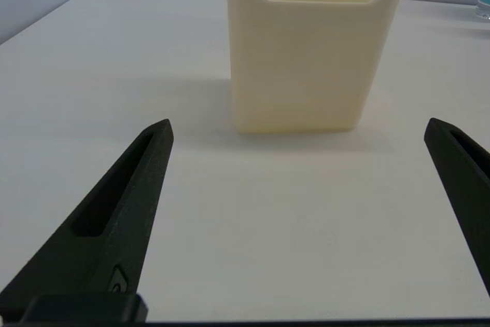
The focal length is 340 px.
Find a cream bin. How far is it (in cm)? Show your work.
Position in the image: (304, 46)
Endpoints: (229, 43), (384, 43)
Span in the image = 384 − 229 = 155 px
True span ≈ 10.7 cm
Depth = focal length × true span ÷ span in the image = 340 × 10.7 ÷ 155 = 23.5 cm
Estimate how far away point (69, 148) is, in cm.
25.3
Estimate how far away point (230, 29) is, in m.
0.224
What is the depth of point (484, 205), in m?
0.087
